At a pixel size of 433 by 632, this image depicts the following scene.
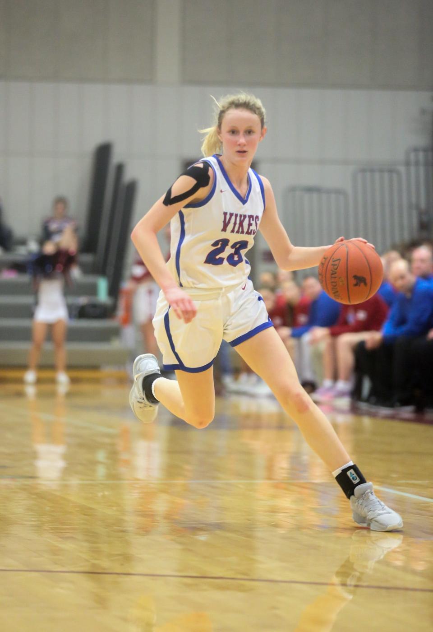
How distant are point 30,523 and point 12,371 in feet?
58.1

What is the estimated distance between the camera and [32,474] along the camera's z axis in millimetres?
8328

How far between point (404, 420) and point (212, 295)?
7495 millimetres

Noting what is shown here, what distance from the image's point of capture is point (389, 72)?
29.3m

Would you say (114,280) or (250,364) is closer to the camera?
(250,364)

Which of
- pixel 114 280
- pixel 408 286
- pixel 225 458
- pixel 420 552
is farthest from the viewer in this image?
pixel 114 280

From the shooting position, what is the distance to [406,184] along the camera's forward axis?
28.5 metres

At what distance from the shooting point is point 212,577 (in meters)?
4.76

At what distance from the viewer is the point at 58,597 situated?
436 centimetres

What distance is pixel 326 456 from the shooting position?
624cm

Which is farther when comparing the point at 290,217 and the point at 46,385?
the point at 290,217

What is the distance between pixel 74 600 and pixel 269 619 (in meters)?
0.51

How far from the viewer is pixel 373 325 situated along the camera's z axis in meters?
17.0

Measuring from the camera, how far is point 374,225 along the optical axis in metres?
27.9

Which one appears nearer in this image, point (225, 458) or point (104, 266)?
point (225, 458)

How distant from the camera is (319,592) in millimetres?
4480

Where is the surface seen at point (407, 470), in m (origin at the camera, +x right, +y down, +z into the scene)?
(0.93, 0.74, 8.81)

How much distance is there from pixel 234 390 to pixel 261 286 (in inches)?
85.0

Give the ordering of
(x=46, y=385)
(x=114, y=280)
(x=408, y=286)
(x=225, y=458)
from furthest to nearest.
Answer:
(x=114, y=280) > (x=46, y=385) > (x=408, y=286) > (x=225, y=458)

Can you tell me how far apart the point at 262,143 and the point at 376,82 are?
2131 millimetres

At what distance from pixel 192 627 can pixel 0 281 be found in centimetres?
2210

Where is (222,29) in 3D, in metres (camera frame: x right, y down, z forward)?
(0.10, -4.51, 28.69)

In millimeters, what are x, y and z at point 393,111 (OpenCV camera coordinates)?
(2859, -3287, 29359)
